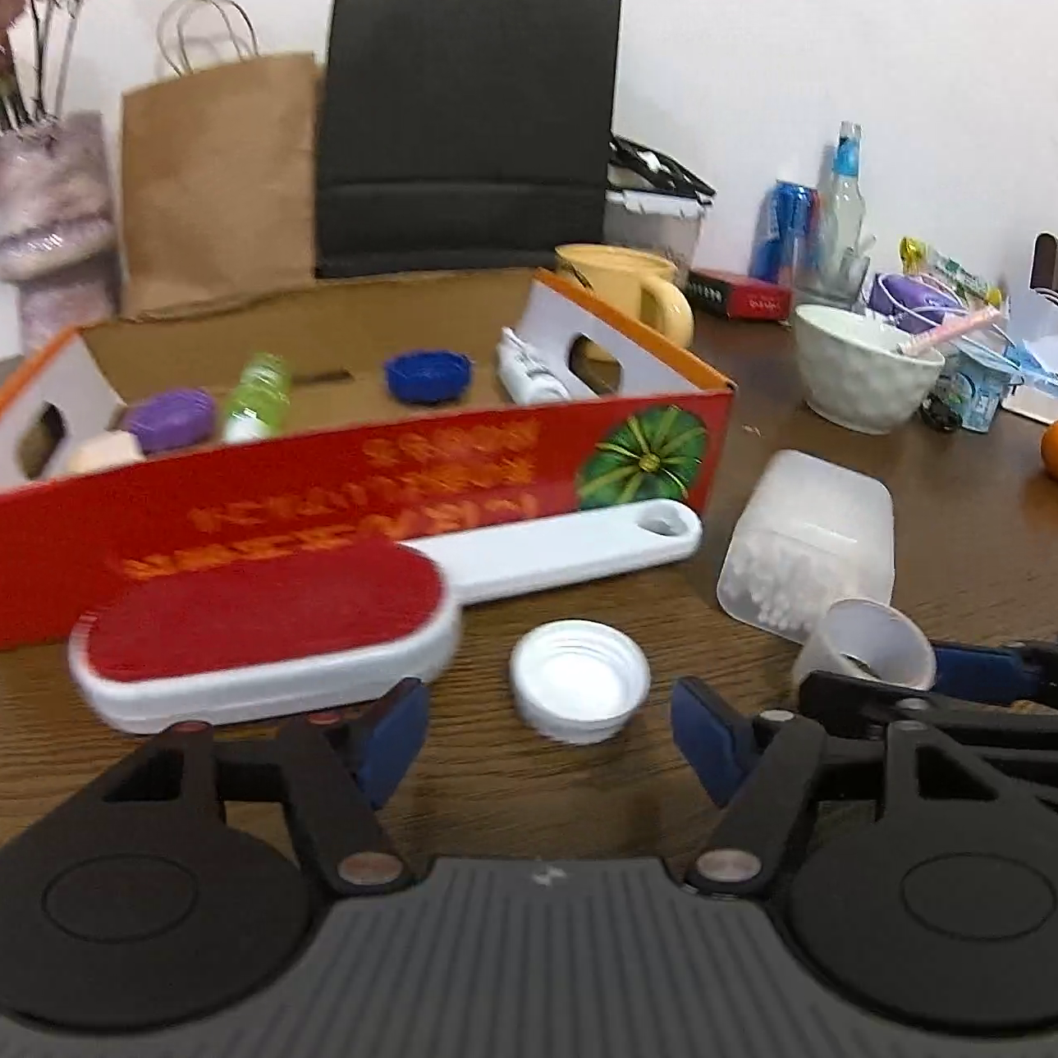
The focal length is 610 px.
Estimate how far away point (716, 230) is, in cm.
65.0
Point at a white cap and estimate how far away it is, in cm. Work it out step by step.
Location: (579, 678)
Endpoints: (512, 682), (649, 682)
Apparent size = 649 − 512 = 137 px
Physical size ≈ 4.1 cm
Distance = focal length × physical size ÷ apparent size = 610 × 4.1 ÷ 137 = 18.3 cm
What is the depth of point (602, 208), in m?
0.498
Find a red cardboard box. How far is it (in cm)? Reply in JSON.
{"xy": [28, 544], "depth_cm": 15.2}
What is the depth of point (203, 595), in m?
0.177
